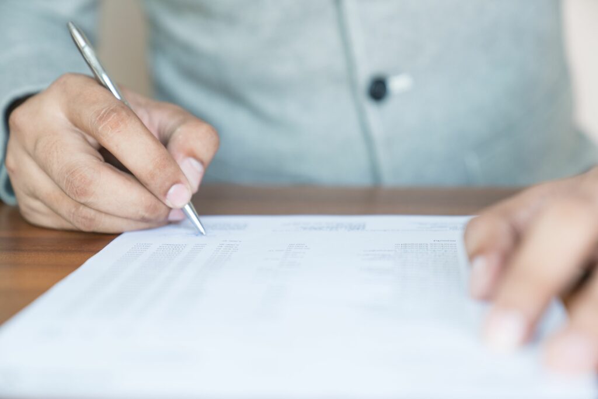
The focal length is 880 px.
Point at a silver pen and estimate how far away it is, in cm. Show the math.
Location: (114, 90)
Edges: (69, 23), (204, 233)
Size in the image = √((204 − 69)² + (233 − 23)²) = 250 px
Physical size ≈ 12.5 cm
Distance = focal length × physical size ÷ size in the image = 880 × 12.5 ÷ 250 = 44.0 cm
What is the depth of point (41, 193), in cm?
44.5
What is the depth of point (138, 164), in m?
0.414
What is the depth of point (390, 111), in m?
0.572
